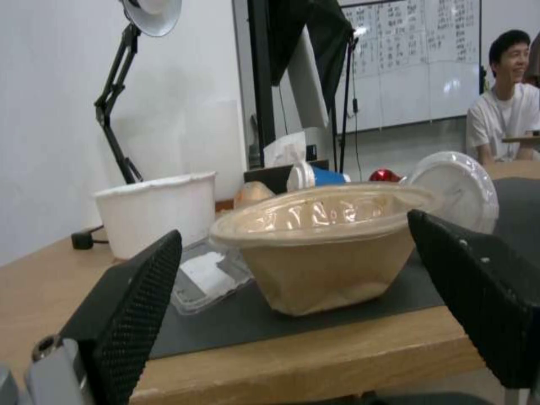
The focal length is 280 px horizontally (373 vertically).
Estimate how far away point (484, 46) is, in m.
2.656
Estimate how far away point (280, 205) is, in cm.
30.1
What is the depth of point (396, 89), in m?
2.633
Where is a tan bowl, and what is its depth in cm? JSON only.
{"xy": [326, 247], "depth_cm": 19.7}
